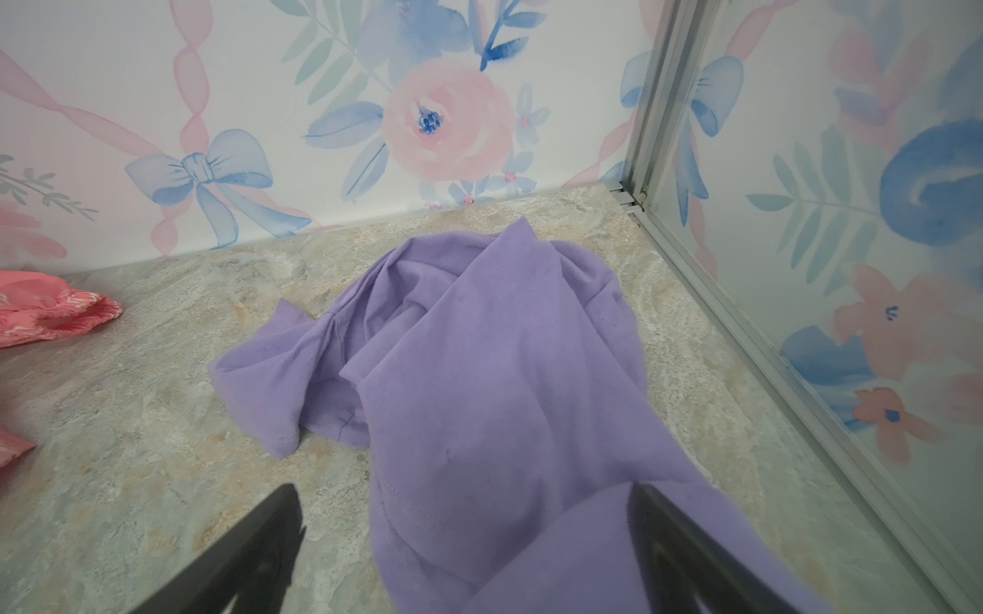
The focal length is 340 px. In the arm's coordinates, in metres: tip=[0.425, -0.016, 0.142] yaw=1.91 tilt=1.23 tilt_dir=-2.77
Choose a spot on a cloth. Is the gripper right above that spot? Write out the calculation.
Cloth: at (472, 361)
Where the gripper would land: (481, 577)
Error right in the image ≈ 0.000 m
Error up in the image ≈ 0.096 m
Image right, in the arm's axes = (cos(yaw), sin(yaw)) = (cos(1.91), sin(1.91)) = (-0.333, 0.943)
Image up, in the arm's axes = (-sin(yaw), cos(yaw)) = (-0.943, -0.333)
Move = error right · image right + error up · image up = 0.000 · (-0.333, 0.943) + 0.096 · (-0.943, -0.333) = (-0.091, -0.032) m
New position = tip + move = (0.425, -0.016) + (-0.091, -0.032) = (0.334, -0.048) m
Distance to move = √((-0.091)² + (-0.032)²) = 0.096 m
Lined up (within 0.02 m)? 0.096 ≥ 0.02, so no
